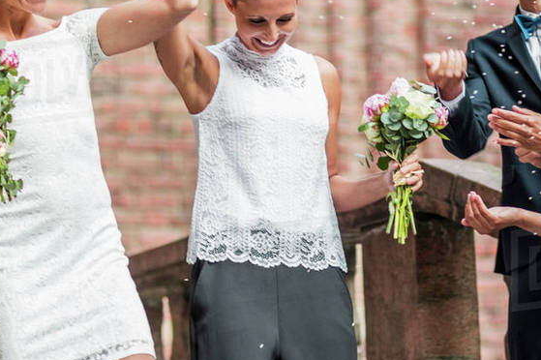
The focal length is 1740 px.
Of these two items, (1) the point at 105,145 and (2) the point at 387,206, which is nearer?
(2) the point at 387,206

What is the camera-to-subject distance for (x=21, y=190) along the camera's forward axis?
3921 millimetres

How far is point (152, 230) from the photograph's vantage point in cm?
940

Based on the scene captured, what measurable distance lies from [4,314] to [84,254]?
0.23 metres

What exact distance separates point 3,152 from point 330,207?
0.84 meters

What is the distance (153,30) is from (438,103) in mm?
755

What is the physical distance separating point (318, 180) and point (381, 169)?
0.21 meters

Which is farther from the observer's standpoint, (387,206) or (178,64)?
(387,206)

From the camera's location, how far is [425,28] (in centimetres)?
911

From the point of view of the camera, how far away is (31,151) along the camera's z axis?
3933 millimetres

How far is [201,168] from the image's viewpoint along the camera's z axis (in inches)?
164

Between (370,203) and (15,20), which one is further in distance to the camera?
(370,203)

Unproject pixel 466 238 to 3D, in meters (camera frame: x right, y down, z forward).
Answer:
(0.63, 0.19, 5.58)

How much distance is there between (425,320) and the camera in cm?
558

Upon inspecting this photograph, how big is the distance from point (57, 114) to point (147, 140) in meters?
5.46

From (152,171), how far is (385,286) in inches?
152

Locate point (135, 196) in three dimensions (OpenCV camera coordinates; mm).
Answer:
(-724, 91, 9390)

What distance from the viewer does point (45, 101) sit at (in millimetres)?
3970

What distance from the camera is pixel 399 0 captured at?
914 centimetres

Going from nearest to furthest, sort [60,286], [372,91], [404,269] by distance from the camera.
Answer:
[60,286]
[404,269]
[372,91]

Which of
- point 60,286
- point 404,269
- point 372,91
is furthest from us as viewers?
point 372,91

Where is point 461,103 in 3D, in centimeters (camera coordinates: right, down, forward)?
(48, -20, 441)

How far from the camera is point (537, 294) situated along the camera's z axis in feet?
14.2
